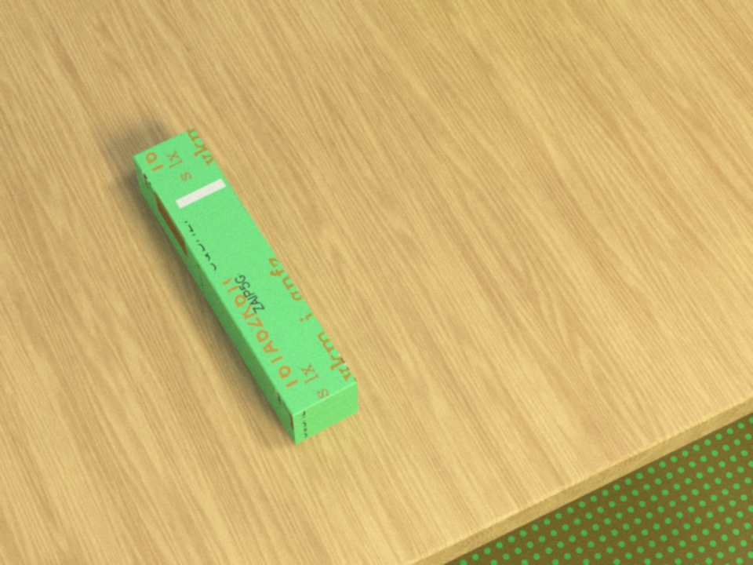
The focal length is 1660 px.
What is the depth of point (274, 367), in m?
0.92
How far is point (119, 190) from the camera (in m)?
1.02
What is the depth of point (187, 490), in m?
0.92
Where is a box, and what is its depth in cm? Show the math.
Pixel: (247, 286)
Endpoints: (161, 143), (333, 424)
Span in pixels = sqrt((333 - 161)^2 + (424 - 143)^2) = 329 px
True span ≈ 20.0 cm
Distance from the camera = focal length * true span / span in pixels = 1660 * 20.0 / 329 = 100.9 cm
